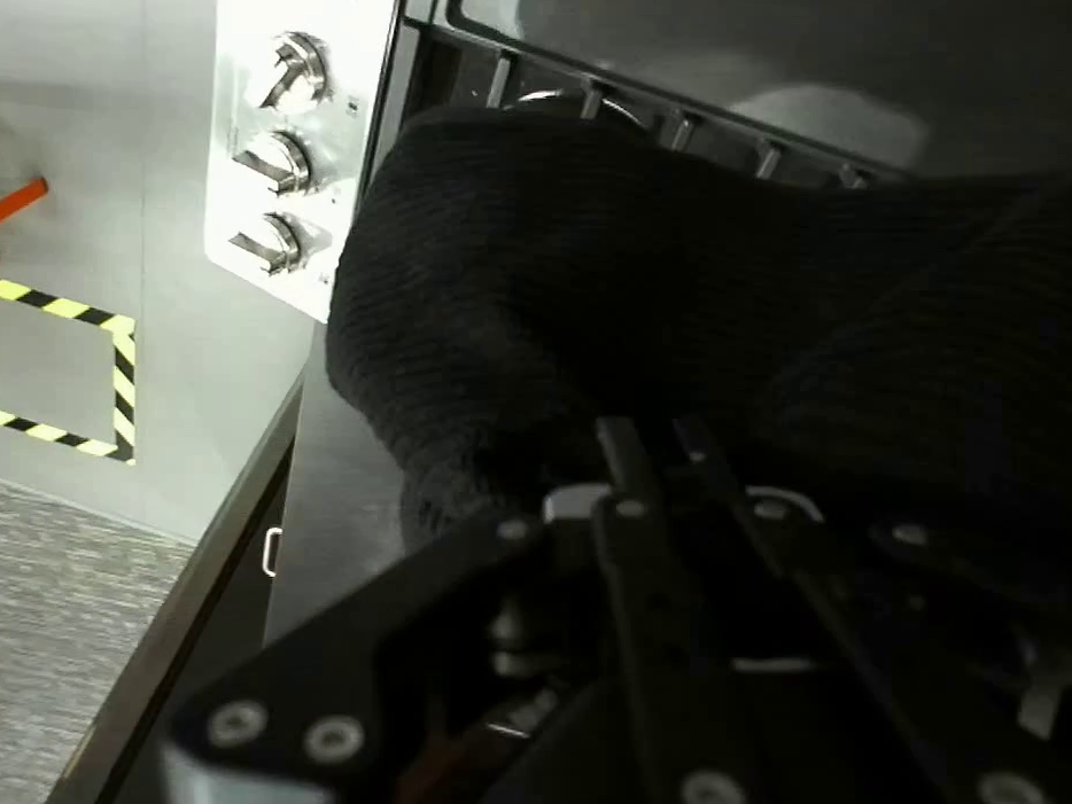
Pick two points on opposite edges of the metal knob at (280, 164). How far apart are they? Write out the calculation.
True span ≈ 4.8 cm
Edge pixels: (255, 142), (306, 187)
Apparent span = √((306 − 255)² + (187 − 142)²) = 68 px
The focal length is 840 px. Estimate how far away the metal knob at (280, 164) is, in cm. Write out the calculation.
Depth = focal length × true span / apparent span = 840 × 4.8 / 68 = 59.3 cm
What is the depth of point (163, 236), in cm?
182.3
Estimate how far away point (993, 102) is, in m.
0.48
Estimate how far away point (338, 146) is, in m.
0.59
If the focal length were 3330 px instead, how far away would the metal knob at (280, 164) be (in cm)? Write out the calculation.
Depth = focal length × true span / apparent span = 3330 × 4.8 / 68 = 235.1 cm
